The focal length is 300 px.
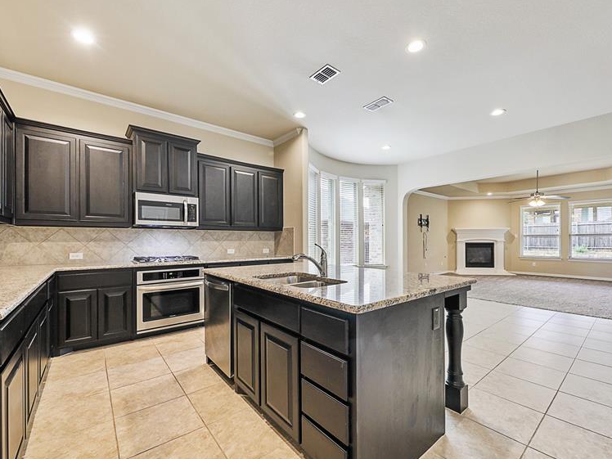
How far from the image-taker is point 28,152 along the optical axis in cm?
306

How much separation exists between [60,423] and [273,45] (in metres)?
3.25

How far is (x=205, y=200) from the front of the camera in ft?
13.7

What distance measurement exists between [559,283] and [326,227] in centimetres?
650

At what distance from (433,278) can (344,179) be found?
16.1ft

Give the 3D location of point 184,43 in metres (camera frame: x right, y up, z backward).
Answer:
(-1.07, 1.64, -2.70)

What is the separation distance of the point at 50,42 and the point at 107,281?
225cm

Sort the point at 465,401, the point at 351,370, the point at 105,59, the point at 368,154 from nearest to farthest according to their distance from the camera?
the point at 351,370 < the point at 465,401 < the point at 105,59 < the point at 368,154

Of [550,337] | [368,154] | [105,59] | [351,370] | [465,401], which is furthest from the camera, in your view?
[368,154]

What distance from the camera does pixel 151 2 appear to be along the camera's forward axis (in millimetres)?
2262

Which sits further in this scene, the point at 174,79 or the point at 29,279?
the point at 174,79

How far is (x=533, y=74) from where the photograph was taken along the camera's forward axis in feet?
10.3

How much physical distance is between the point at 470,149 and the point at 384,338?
5467mm

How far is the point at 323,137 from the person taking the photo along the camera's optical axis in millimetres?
5141

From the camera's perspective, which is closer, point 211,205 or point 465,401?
point 465,401

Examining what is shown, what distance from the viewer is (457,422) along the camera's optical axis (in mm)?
1878

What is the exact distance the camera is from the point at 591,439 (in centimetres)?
168

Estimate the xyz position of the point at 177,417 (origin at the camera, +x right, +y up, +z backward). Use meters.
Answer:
(-0.85, -1.25, -1.95)

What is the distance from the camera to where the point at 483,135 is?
4968 mm

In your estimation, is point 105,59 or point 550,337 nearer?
point 105,59

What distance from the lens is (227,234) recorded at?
469cm

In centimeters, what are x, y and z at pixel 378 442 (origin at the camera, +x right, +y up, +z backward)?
(34, -99, -134)

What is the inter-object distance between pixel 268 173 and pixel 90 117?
2346 mm
